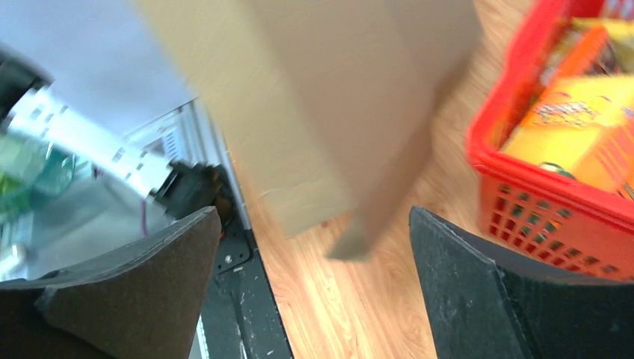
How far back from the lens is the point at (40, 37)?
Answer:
51.9 cm
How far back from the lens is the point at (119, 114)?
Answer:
68.3 cm
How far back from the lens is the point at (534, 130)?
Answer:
30.7 cm
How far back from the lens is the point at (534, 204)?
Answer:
27.4 cm
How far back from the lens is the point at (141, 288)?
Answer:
8.5 cm
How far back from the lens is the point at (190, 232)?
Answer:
11.7 cm
